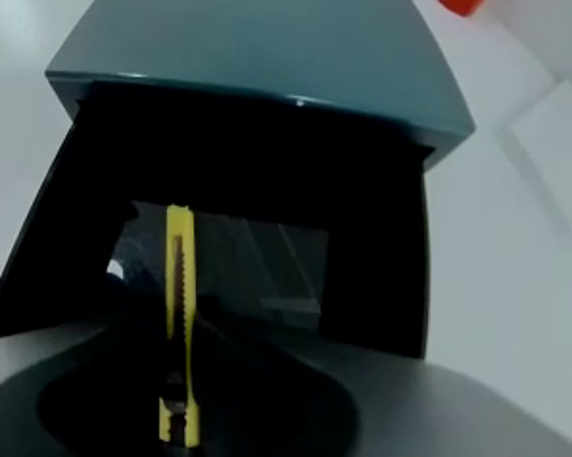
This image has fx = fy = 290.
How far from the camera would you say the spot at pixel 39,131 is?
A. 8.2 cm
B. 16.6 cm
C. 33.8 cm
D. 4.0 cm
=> B
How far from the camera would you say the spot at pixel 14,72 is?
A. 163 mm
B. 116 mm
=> A
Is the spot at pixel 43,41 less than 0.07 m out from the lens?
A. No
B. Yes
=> A
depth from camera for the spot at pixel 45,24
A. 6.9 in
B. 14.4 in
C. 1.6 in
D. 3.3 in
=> A
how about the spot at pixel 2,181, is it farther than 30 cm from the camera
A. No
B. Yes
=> A
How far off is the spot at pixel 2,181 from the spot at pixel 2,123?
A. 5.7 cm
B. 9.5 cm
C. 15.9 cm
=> A
